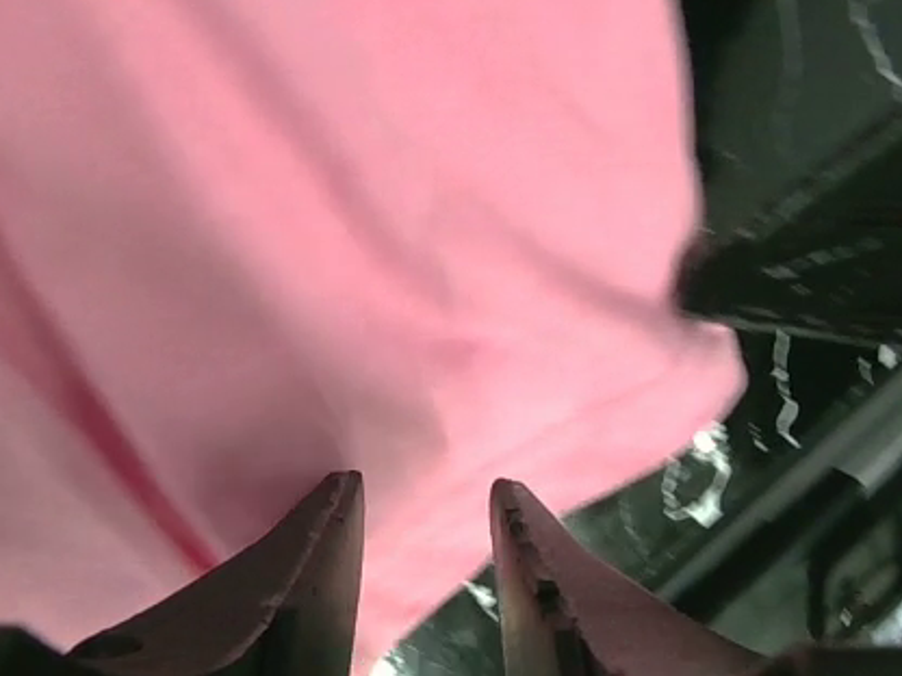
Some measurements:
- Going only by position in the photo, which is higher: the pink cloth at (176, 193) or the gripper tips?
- The pink cloth at (176, 193).
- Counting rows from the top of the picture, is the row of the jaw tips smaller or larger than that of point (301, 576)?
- Smaller.
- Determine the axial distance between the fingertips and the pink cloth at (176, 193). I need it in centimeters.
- 1.7 cm.
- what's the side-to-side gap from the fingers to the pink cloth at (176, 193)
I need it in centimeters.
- Left: 3.5 cm.
